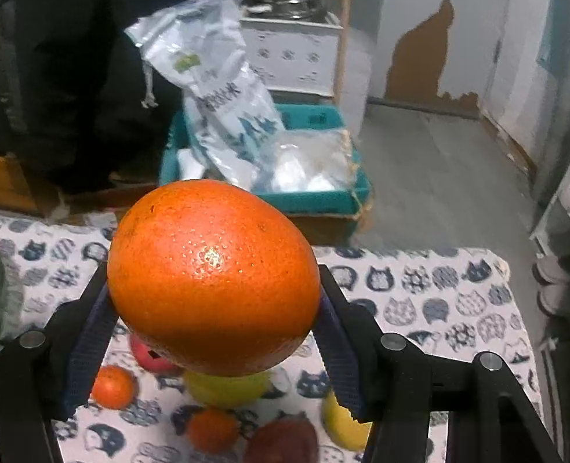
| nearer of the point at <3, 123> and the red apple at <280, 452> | red apple at <280, 452> |
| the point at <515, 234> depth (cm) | 111.0 |
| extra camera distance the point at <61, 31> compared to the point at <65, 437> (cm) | 18.0 |
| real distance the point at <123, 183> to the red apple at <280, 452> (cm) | 83.3 |
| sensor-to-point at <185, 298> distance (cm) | 8.5 |
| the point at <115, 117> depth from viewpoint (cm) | 63.4 |
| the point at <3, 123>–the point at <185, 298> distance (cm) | 77.5 |
